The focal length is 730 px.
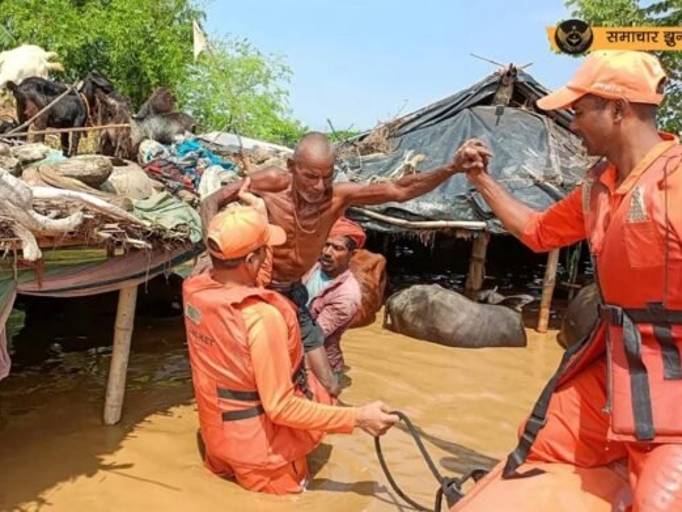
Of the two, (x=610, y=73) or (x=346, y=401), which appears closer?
(x=610, y=73)

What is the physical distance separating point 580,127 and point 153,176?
4390mm

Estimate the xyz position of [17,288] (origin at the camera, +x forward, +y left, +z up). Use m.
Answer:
(3.78, 1.72, -0.17)

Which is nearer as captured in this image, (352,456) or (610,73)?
(610,73)

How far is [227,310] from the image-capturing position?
357cm

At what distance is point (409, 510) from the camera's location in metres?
3.99

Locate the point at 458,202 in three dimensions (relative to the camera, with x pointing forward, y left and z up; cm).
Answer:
(885, -141, 65)

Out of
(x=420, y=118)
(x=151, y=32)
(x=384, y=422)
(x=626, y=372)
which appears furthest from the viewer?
(x=151, y=32)

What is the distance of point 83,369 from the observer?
5950 mm

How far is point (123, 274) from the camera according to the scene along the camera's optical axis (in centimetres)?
450

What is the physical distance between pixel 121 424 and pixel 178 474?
897 mm

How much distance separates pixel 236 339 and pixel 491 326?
188 inches

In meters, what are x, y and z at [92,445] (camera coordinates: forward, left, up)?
(4.41, 1.53, -1.17)

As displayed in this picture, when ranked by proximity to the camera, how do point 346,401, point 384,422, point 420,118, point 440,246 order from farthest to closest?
point 440,246
point 420,118
point 346,401
point 384,422

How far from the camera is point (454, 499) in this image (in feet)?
10.4

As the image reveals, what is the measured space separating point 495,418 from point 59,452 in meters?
3.19

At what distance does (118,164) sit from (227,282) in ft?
7.78

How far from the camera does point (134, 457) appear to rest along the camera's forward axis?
169 inches

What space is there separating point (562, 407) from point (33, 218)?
2.43 m

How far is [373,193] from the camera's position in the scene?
457 centimetres

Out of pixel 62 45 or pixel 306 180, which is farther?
pixel 62 45

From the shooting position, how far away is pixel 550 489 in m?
2.69

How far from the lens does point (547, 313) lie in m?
8.71
